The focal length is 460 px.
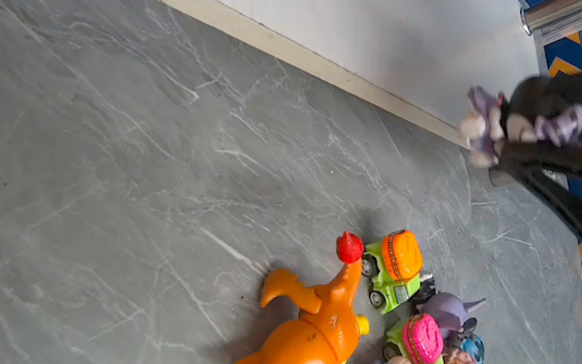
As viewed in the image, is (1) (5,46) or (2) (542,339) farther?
(2) (542,339)

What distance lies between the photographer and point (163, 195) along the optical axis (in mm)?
240

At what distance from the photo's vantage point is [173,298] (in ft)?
0.76

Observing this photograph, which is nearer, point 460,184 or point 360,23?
point 360,23

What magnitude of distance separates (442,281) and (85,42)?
29.6 centimetres

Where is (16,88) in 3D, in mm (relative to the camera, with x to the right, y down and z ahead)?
(-102, -34, 213)

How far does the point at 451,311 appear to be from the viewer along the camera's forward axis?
31.7 cm

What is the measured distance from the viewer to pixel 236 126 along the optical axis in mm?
276

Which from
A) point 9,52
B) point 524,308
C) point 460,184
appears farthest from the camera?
point 524,308

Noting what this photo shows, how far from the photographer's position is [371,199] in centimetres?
34.1

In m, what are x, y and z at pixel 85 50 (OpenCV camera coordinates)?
(-0.085, -0.054, 0.233)

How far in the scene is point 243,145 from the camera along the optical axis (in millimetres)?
275

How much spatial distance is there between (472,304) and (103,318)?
0.28 meters

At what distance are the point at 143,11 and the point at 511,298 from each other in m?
0.42

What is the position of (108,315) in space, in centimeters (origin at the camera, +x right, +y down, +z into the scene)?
(-7.1, 5.2, 21.4)

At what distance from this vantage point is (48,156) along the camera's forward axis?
0.21 m

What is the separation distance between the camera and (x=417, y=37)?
0.30 m

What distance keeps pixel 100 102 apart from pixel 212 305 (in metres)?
0.10

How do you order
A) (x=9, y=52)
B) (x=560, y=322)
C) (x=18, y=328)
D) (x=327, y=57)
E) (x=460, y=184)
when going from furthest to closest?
(x=560, y=322)
(x=460, y=184)
(x=327, y=57)
(x=9, y=52)
(x=18, y=328)

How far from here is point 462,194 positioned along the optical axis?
43.5 cm

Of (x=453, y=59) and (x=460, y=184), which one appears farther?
(x=460, y=184)

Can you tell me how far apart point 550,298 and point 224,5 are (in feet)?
1.75

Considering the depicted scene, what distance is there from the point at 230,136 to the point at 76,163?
0.08m
